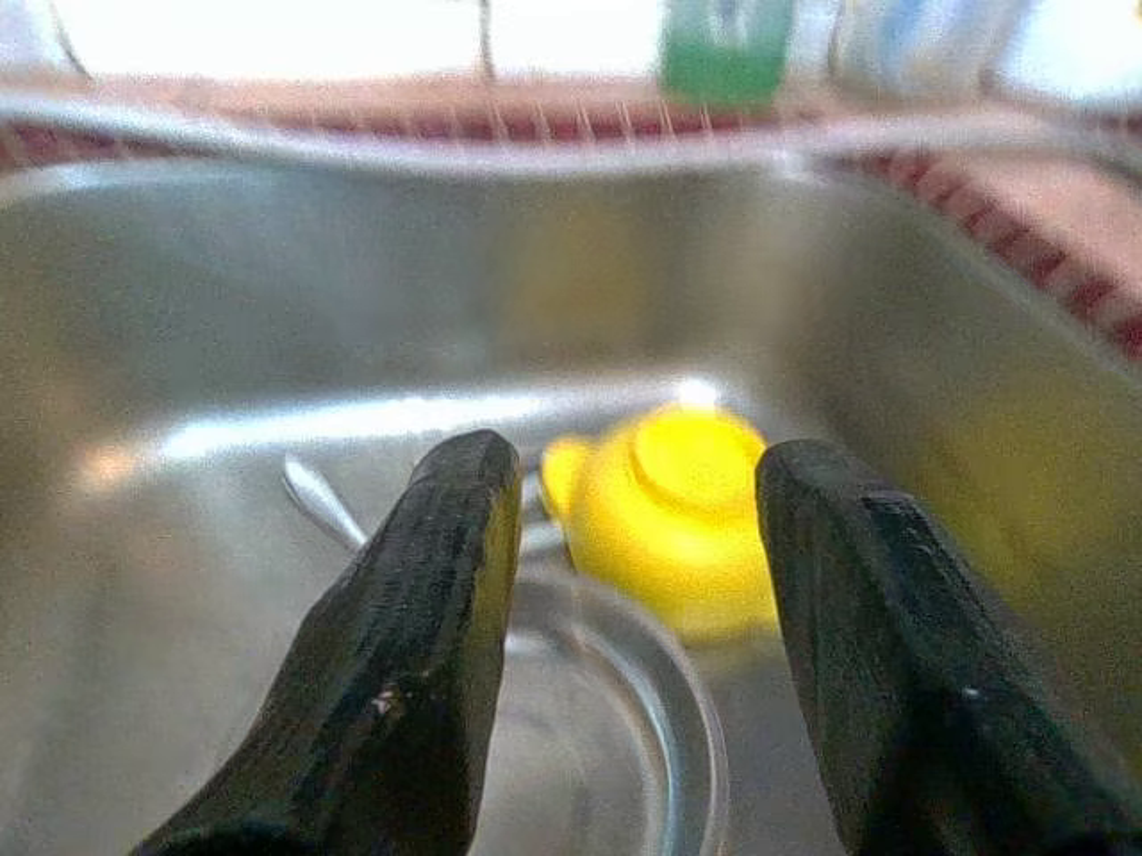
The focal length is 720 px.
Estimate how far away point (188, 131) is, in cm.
27.6
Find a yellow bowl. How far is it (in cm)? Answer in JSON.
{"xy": [652, 500], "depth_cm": 29.2}
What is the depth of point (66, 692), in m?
0.264
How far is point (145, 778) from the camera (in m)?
0.247
